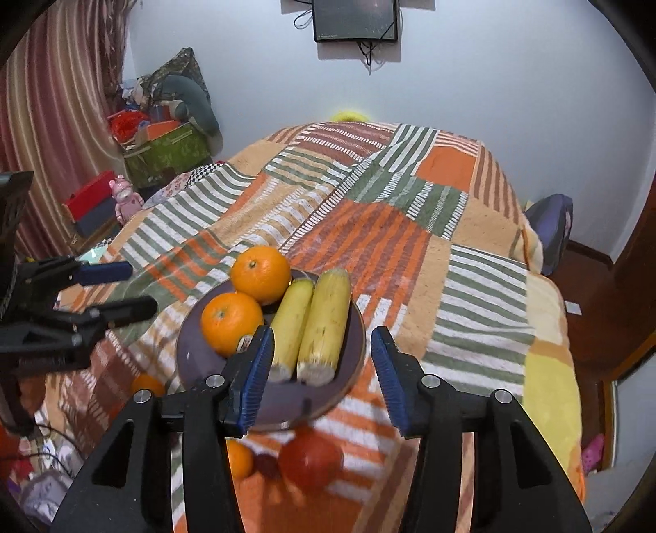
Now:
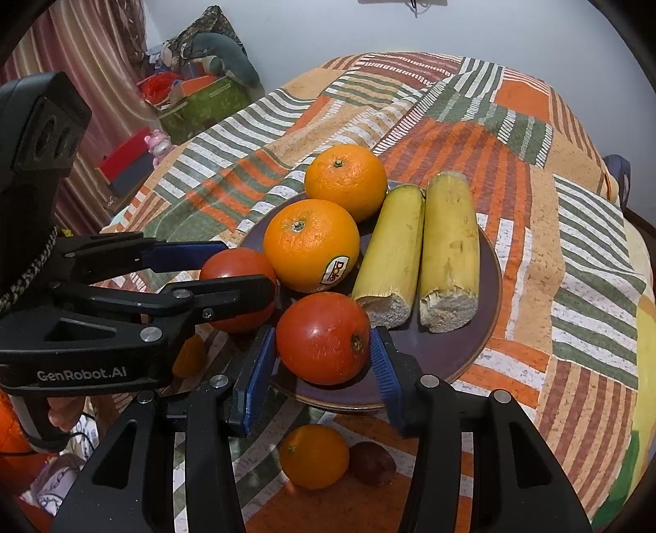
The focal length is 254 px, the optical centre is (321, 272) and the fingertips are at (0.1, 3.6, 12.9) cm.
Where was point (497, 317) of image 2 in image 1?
[355, 376]
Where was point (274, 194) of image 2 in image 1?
[212, 277]
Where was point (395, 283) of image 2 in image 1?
[280, 355]
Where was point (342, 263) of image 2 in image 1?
[248, 340]
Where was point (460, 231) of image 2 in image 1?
[326, 320]
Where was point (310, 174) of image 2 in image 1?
[233, 270]
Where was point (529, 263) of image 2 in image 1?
[396, 335]
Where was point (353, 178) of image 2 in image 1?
[261, 277]
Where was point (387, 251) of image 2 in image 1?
[278, 333]
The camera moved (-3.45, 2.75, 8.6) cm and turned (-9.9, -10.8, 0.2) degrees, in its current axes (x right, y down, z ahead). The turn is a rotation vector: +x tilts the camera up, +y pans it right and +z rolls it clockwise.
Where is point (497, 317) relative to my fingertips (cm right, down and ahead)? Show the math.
Same point in image 1: (355, 376)
Lens distortion: too large to triangulate
Depth ~ 11.8 cm
Right of the camera ~ 10.1 cm
Down from the camera ~ 2.6 cm
From the fingertips = (right, down, depth) - fingertips = (10.1, 2.6, 11.8) - (0.1, 3.6, 12.9) = (10.0, -1.0, -1.1) cm
Between the fingers? no
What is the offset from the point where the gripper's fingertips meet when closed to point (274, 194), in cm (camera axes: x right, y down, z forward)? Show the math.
Same point in image 1: (212, 277)
Lens distortion: too large to triangulate
Depth ~ 23.4 cm
Right of the camera ~ -4.4 cm
Down from the camera ~ -7.4 cm
From the fingertips = (right, down, depth) - fingertips = (-4.4, -7.4, 23.4) - (0.1, 3.6, 12.9) = (-4.5, -11.0, 10.5) cm
Between the fingers? no
